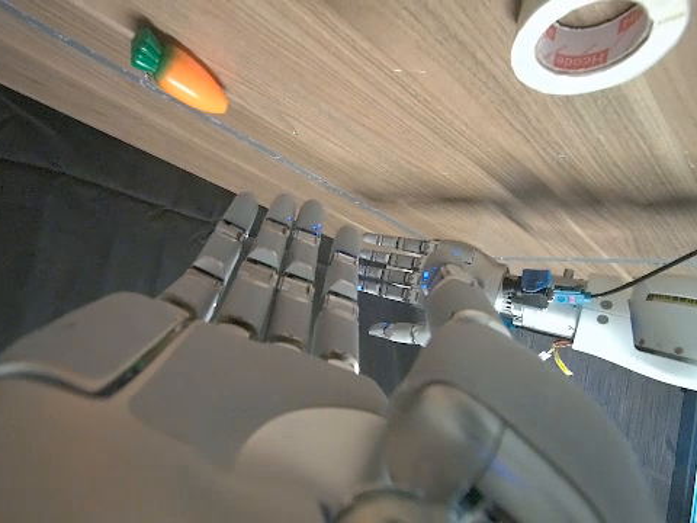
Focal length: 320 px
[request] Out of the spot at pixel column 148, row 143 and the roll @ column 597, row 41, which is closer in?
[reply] the roll @ column 597, row 41
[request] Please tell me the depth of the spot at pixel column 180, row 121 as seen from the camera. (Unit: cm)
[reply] 42.3 cm
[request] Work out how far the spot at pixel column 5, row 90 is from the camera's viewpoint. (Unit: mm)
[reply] 465 mm
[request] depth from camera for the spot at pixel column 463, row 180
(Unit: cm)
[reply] 40.1 cm
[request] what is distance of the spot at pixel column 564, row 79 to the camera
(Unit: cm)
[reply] 20.1 cm
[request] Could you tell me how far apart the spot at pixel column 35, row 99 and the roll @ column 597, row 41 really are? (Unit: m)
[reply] 0.727 m
